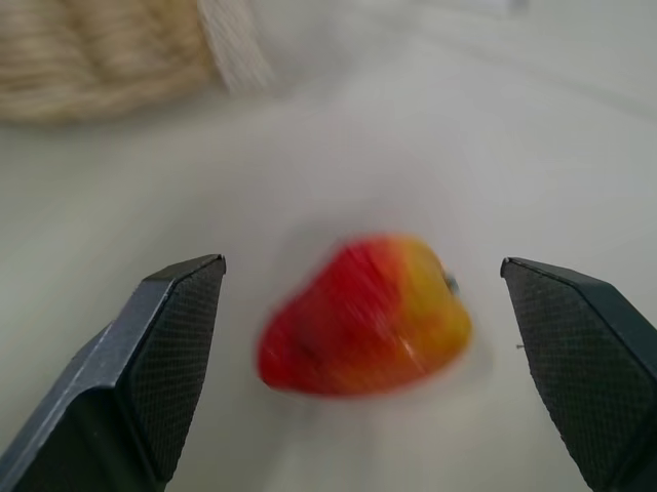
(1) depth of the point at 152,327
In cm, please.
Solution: Around 6.5 centimetres.
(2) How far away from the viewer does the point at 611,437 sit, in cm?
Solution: 6.3 centimetres or so.
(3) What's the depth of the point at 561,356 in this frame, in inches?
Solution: About 3.0 inches.
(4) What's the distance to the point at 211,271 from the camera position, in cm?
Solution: About 9.5 centimetres from the camera.
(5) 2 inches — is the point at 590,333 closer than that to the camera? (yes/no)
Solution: No.
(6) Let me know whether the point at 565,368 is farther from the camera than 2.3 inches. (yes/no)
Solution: Yes.
